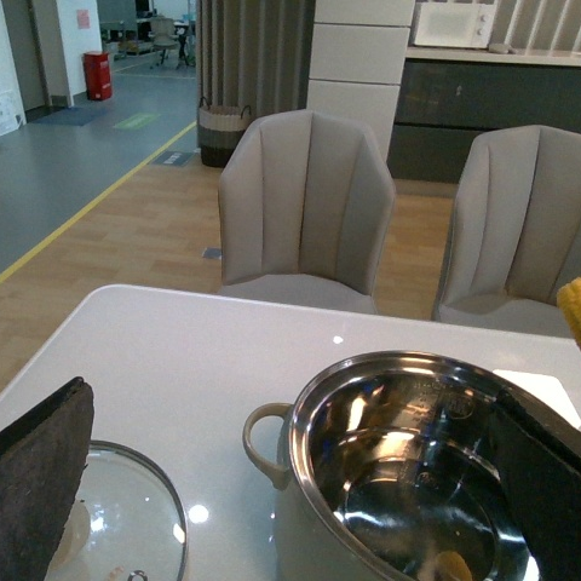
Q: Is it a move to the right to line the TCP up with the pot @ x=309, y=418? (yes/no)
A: yes
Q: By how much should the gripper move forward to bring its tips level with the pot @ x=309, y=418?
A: Around 8.7 inches to go.
